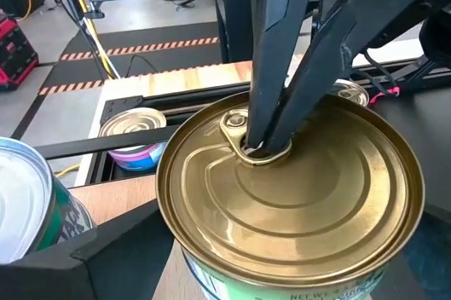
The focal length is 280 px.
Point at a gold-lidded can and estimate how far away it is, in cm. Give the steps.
Position in the image: (292, 196)
Edges: (158, 199), (424, 199)
Span in pixels = 424 - 158 = 266 px
Real span ≈ 8.6 cm
Depth = focal length · real span / span in pixels = 280 · 8.6 / 266 = 9.1 cm
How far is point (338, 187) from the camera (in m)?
0.097
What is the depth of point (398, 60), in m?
0.518
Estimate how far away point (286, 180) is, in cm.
9.9
